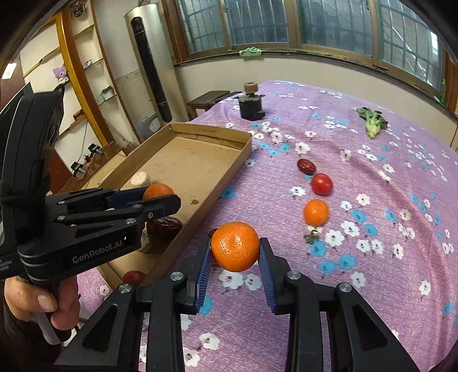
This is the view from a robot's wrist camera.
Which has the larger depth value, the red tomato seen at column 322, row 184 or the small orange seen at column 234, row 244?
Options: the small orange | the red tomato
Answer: the red tomato
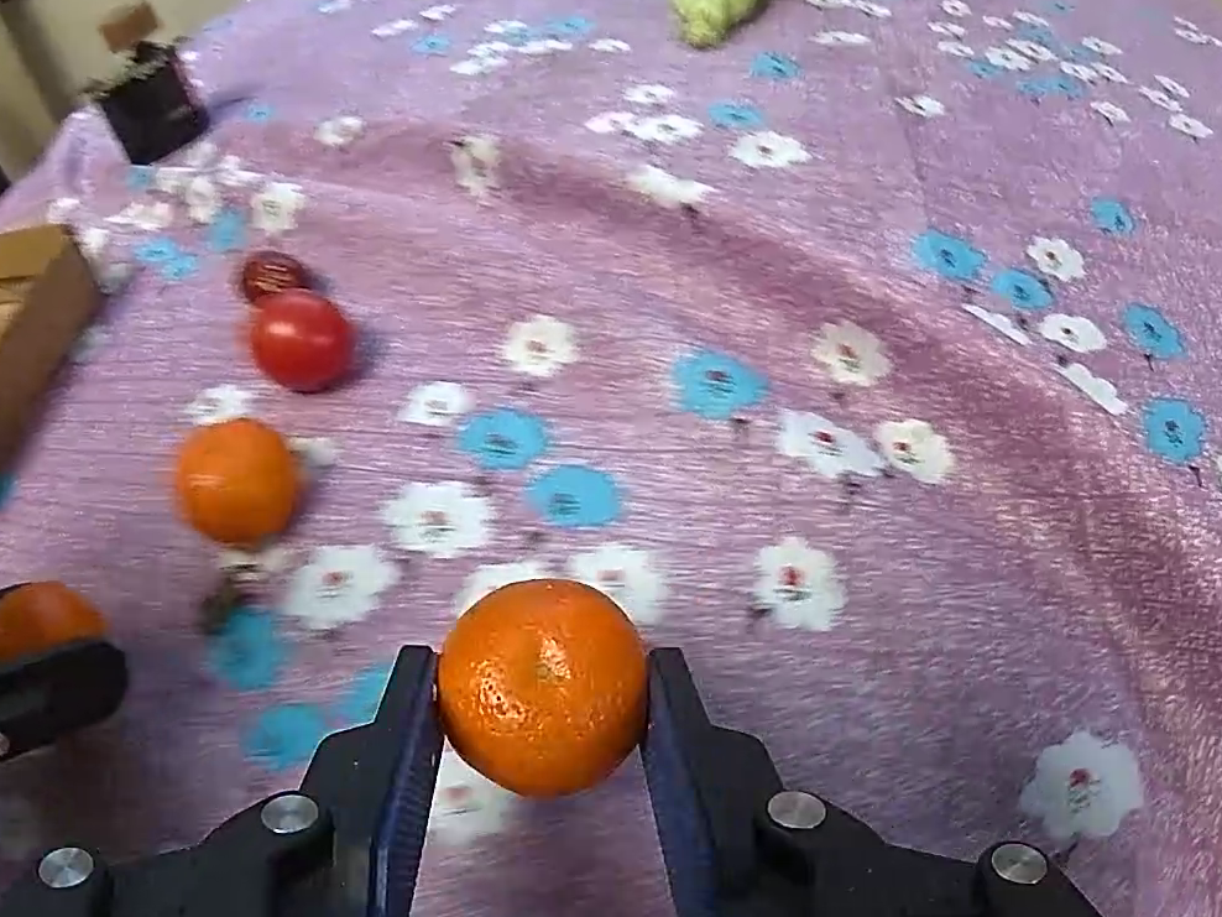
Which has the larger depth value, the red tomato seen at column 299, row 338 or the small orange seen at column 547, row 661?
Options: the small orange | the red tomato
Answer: the red tomato
